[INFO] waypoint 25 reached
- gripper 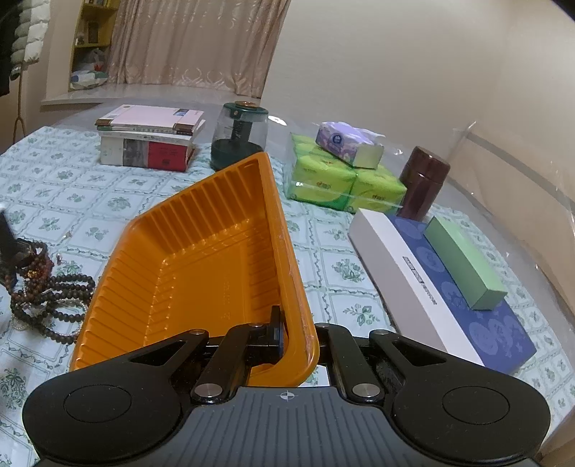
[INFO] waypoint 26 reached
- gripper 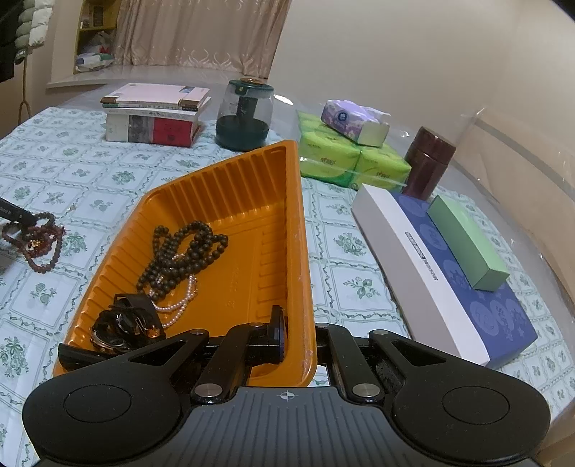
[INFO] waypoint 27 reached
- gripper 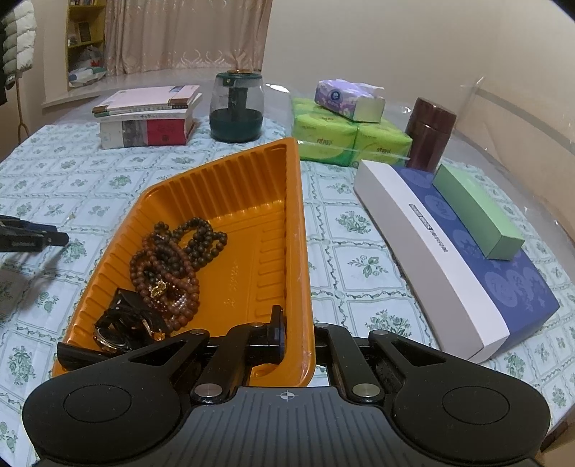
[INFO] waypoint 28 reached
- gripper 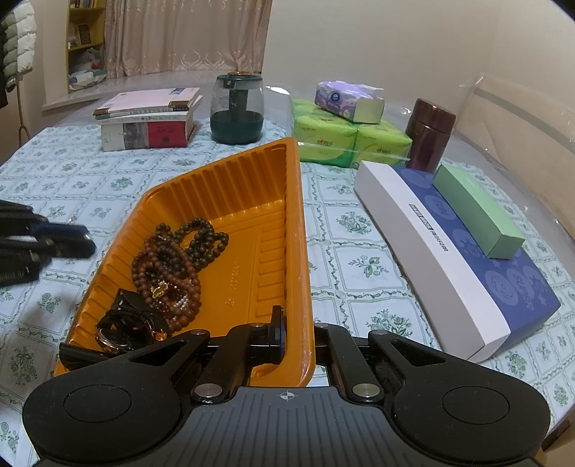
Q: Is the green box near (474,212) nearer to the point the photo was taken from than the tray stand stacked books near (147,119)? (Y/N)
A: Y
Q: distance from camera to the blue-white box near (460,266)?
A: Roughly 10.5 inches from the viewpoint.
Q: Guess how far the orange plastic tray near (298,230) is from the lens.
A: The orange plastic tray near (298,230) sits about 5.8 inches away.
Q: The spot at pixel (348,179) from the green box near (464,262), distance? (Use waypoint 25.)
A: It's about 11.0 inches.
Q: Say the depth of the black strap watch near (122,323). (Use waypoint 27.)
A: Depth: 6.6 inches.
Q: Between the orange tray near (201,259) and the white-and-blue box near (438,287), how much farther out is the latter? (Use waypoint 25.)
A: Something like 3.2 inches.
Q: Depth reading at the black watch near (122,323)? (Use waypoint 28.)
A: It's about 6.5 inches away.
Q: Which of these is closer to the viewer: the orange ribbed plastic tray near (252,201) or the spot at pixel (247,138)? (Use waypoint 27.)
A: That's the orange ribbed plastic tray near (252,201).
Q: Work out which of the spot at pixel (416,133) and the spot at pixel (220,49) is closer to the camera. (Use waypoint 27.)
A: Looks like the spot at pixel (416,133).
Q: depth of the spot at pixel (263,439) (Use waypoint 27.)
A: I'd say 1.6 inches.
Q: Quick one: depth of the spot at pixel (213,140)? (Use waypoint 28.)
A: About 22.0 inches from the camera.
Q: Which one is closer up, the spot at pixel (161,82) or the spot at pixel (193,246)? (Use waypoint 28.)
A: The nearer one is the spot at pixel (193,246).
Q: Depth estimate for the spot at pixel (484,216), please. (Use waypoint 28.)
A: Depth: 12.0 inches.
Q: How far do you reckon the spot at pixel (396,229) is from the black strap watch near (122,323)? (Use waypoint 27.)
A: It's about 12.9 inches.
